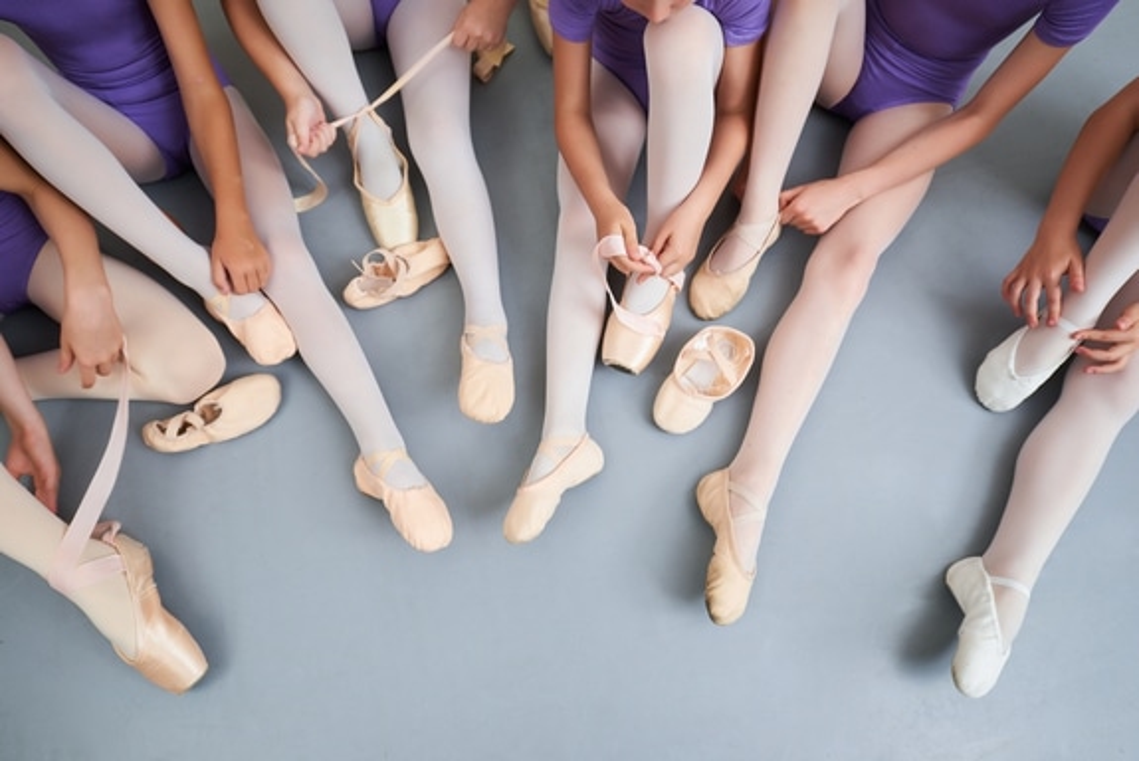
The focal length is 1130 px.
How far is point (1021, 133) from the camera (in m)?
1.47
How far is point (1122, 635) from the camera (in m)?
1.21
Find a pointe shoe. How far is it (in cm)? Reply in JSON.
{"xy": [155, 623], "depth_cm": 119.4}
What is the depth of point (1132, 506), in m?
1.26
